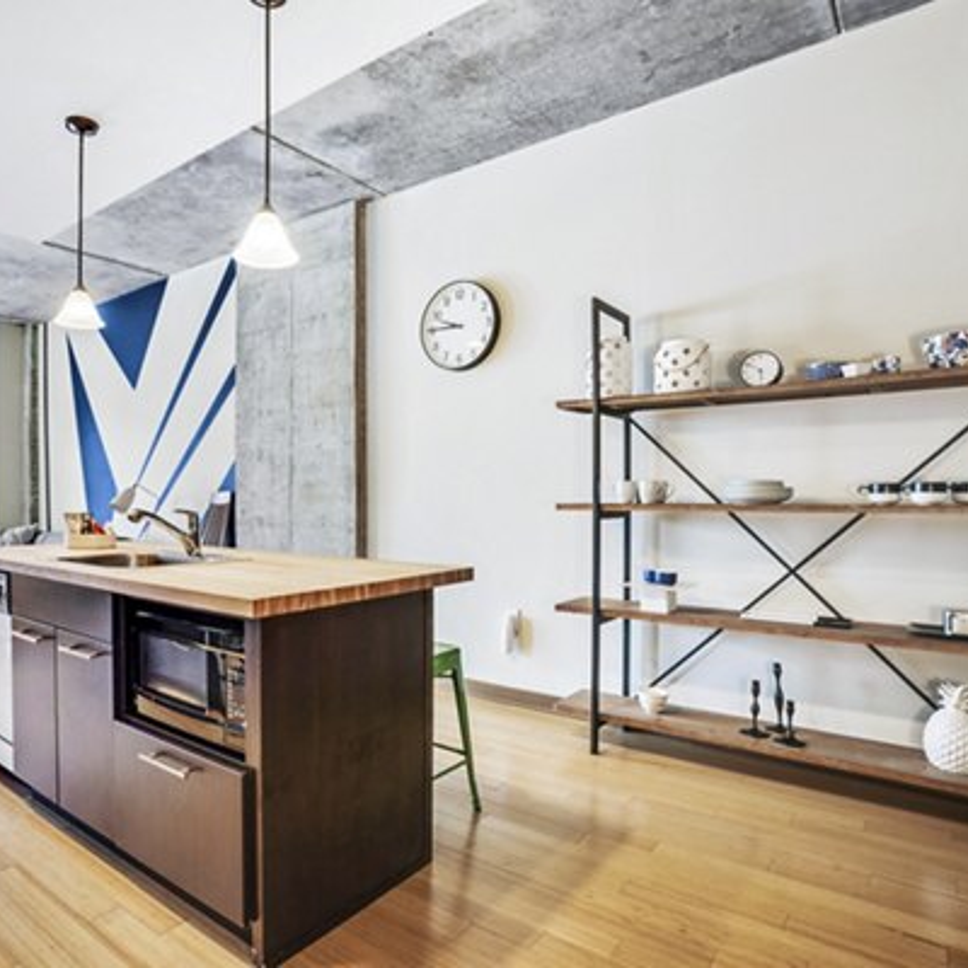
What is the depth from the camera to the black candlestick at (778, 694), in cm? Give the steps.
Opposite edges: (778, 661), (777, 735)
Actual size parallel to the image plane: about 29.3 cm
Size in pixels = sqrt((778 - 777)^2 + (735 - 661)^2) = 74 px
Focal length: about 670 px
Distance = focal length * actual size / size in pixels = 670 * 29.3 / 74 = 265.3 cm
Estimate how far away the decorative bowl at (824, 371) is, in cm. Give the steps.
Opposite edges: (799, 371), (842, 369)
Actual size parallel to the image plane: about 16.4 cm
Size in pixels = sqrt((842 - 799)^2 + (371 - 369)^2) = 43 px
Distance = focal length * actual size / size in pixels = 670 * 16.4 / 43 = 255.5 cm
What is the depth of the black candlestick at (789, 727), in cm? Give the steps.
Opposite edges: (789, 699), (789, 748)
Actual size parallel to the image plane: about 18.5 cm
Size in pixels = 748 - 699 = 49 px
Distance = focal length * actual size / size in pixels = 670 * 18.5 / 49 = 253.0 cm
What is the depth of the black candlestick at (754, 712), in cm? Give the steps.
Opposite edges: (752, 680), (762, 739)
Actual size parallel to the image plane: about 24.0 cm
Size in pixels = sqrt((762 - 752)^2 + (739 - 680)^2) = 60 px
Distance = focal length * actual size / size in pixels = 670 * 24.0 / 60 = 268.0 cm
